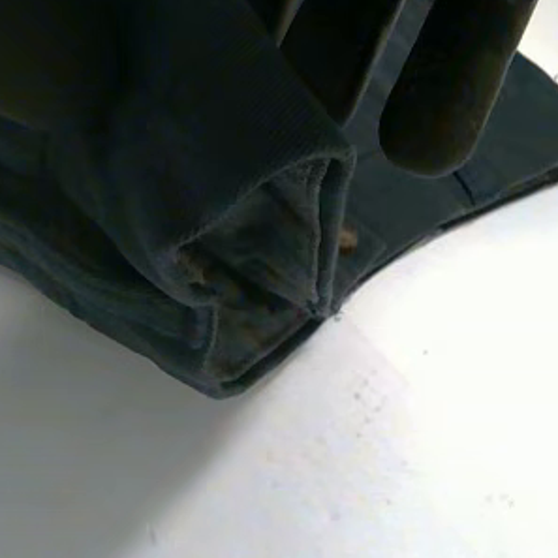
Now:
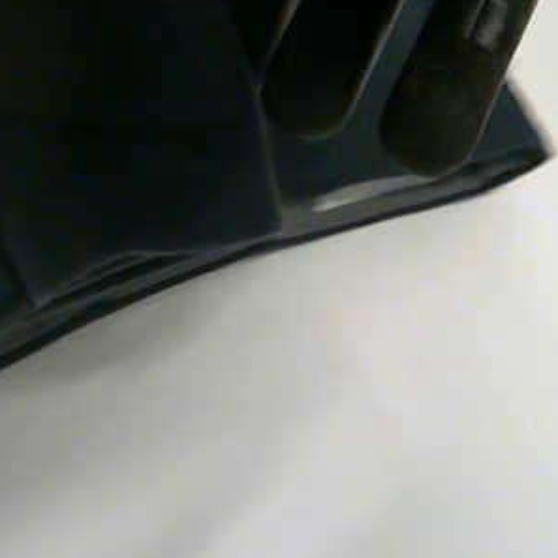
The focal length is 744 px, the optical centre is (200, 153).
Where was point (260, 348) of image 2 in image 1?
[404, 503]
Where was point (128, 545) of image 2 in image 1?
out of view
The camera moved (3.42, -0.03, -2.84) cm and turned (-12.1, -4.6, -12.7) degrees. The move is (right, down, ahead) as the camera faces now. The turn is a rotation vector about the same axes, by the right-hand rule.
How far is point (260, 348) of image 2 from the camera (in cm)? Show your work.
In image 1: (404, 503)
Lens distortion: small
Without the rotation = (404, 503) rotated by (12.1, 4.6, 12.7) degrees = (389, 372)
Disparity in x = 389 - 260 = 129 px
Pixels from centre = 389 - 200 = 189 px
Depth = (focal length · move right - pixels from centre · move ahead) / disparity = (744 · 3.42 - 189 · (-2.84)) / 129 = (2544.48 - (-536.76)) / 129 = 3081.24 / 129 = 23.9 cm
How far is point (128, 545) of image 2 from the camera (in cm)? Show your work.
In image 1: out of view, so can't triangulate
Depth ≈ 19.2 cm
